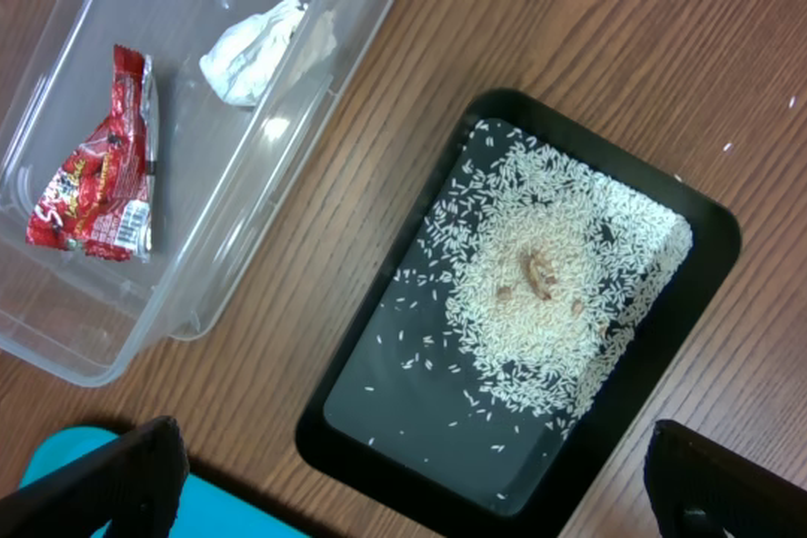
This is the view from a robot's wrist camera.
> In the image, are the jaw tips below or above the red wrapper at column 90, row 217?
The jaw tips appear below the red wrapper at column 90, row 217 in the image.
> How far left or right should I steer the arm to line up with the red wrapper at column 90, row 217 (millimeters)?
It comes to 206 millimeters to the left.
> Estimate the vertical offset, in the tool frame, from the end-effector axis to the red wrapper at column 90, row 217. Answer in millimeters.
You'd move 27 millimeters down.
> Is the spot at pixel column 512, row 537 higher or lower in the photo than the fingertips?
The spot at pixel column 512, row 537 is lower in the photo.
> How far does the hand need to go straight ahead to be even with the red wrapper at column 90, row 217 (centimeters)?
That'd be 21.8 centimeters.
